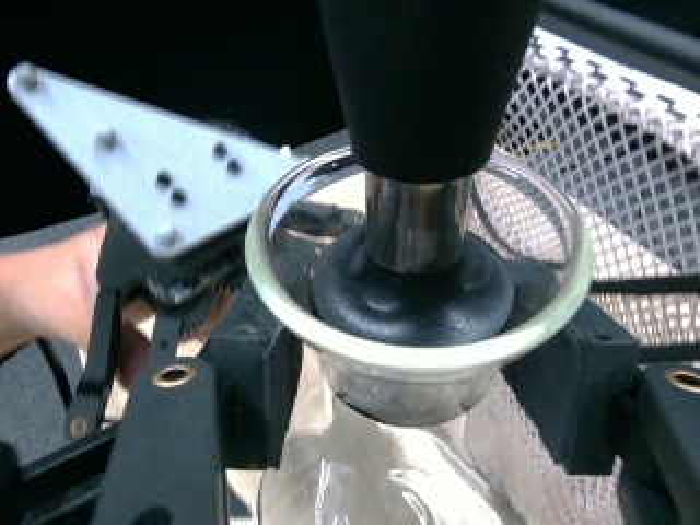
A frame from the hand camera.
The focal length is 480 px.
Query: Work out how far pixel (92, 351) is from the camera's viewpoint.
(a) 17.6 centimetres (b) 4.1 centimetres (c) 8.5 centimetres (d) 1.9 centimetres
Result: a
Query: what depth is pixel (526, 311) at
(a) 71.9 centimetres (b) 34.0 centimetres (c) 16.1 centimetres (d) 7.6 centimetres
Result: d
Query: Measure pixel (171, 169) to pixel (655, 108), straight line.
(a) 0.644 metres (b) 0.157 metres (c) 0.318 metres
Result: b
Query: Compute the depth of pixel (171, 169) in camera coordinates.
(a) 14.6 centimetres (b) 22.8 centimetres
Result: a
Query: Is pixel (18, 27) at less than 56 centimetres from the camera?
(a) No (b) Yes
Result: a
